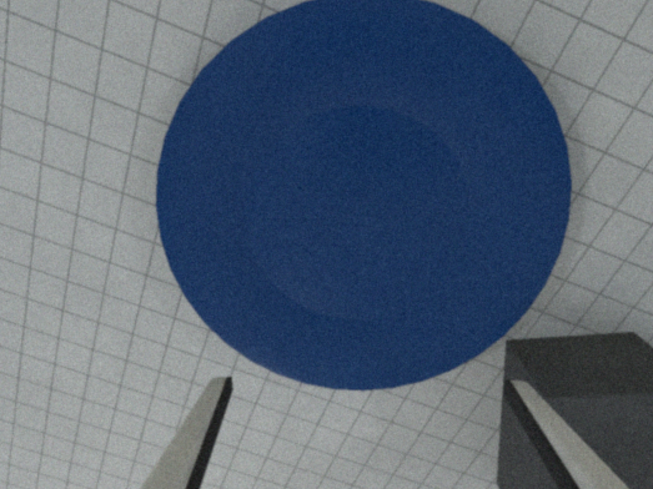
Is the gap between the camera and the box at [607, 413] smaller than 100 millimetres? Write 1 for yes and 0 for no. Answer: 0
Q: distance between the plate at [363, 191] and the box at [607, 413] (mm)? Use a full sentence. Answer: The vector from the plate at [363, 191] to the box at [607, 413] has a length of 175 millimetres.
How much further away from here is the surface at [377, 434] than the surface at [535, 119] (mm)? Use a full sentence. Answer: Compared with the surface at [535, 119], the surface at [377, 434] is farther from the lens by 98 millimetres.
